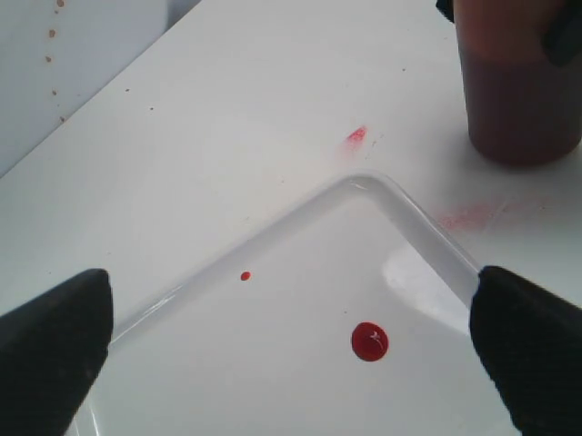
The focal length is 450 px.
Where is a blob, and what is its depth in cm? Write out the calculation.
Position in the image: (370, 341)
Opposite edges: (355, 328), (383, 356)
Apparent span = sqrt((383 - 355)**2 + (356 - 328)**2) = 40 px
Physical span ~ 2.2 cm
Distance = focal length * physical span / apparent span = 450 * 2.2 / 40 = 24.8 cm
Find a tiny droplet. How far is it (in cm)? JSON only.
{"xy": [244, 277], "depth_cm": 31.0}
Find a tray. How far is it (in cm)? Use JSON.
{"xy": [427, 238], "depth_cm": 28.7}
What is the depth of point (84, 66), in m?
0.455
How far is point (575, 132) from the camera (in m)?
0.272
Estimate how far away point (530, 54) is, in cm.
21.9
